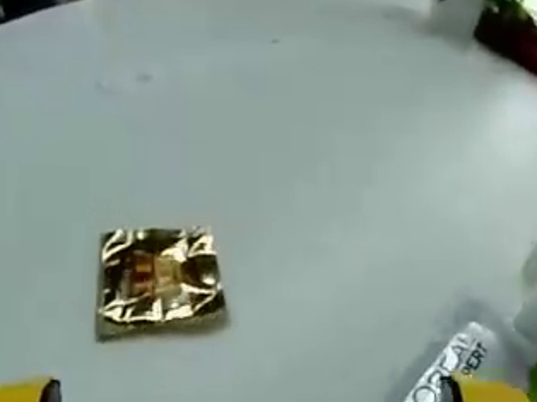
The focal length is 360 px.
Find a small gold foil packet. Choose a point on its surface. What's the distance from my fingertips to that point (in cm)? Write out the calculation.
Where the fingertips would meet: at (232, 367), depth ~ 12.4 cm
Small gold foil packet: at (158, 272), depth ~ 17.7 cm
Ahead = object depth - fingertip depth = 17.7 - 12.4 = 5.3 cm
Right of the fingertips ~ -3.8 cm
Down from the fingertips ~ -2.8 cm
Straight-line distance = sqrt(ahead**2 + right**2 + down**2) = sqrt(5.3**2 + (-3.8)**2 + (-2.8)**2) = 7.1 cm
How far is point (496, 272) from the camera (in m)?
0.191
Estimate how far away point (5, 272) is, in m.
0.170
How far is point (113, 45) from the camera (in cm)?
41.2
